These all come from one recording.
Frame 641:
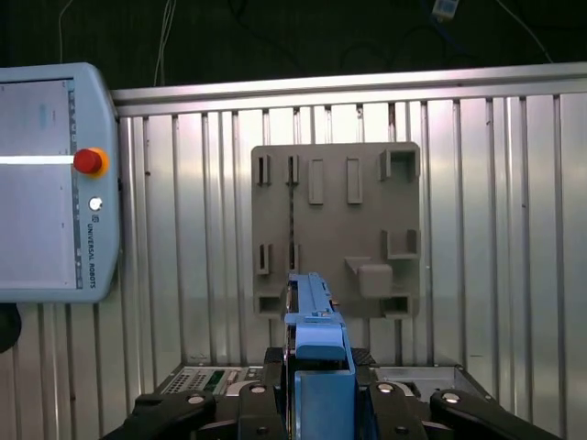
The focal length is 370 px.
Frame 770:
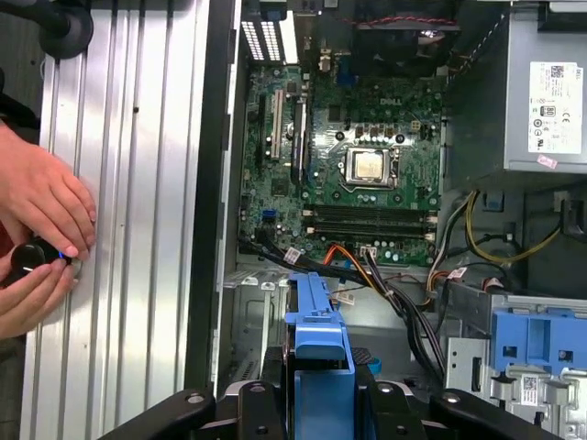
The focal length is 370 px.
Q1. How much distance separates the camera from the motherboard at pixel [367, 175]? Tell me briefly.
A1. Somewhere near 452 millimetres.

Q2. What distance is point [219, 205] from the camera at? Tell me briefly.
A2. Approximately 310 millimetres.

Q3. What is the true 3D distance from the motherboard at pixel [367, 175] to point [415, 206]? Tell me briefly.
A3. approx 71 millimetres

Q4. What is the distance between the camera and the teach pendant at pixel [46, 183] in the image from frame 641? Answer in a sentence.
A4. The camera is 449 millimetres from the teach pendant at pixel [46, 183] in the image from frame 641.

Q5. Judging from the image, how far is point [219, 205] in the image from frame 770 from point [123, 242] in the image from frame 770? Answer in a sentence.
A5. That's roughly 253 millimetres.

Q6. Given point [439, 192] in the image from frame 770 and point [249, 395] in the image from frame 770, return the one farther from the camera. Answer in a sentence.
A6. Point [439, 192] in the image from frame 770 lies farther out.

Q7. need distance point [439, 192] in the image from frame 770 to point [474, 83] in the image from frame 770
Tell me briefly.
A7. Around 135 millimetres, point to point.

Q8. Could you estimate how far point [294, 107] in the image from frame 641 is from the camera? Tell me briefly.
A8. 464 millimetres or so.

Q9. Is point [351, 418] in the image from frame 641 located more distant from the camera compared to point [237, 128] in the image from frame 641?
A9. No

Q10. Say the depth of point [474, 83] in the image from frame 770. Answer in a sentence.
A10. It's about 379 millimetres away.

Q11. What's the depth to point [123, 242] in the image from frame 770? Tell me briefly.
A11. Roughly 494 millimetres.

